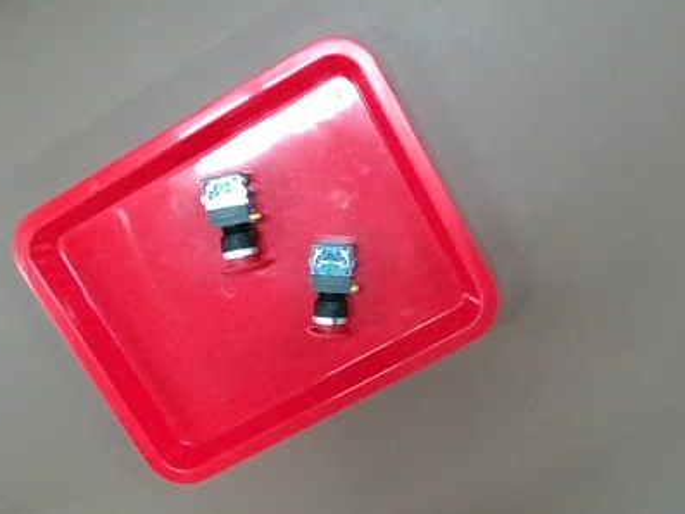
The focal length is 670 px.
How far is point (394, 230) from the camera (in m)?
0.55
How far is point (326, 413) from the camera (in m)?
0.56
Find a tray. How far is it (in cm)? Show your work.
Pixel: (154, 394)
Edges: (83, 366), (433, 169)
Span in pixels = √((433 - 83)² + (366 - 169)²) = 402 px
Physical span ≈ 33.0 cm
Distance from the camera = focal length · physical span / span in pixels = 670 · 33.0 / 402 = 55.0 cm
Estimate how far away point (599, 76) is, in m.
0.52
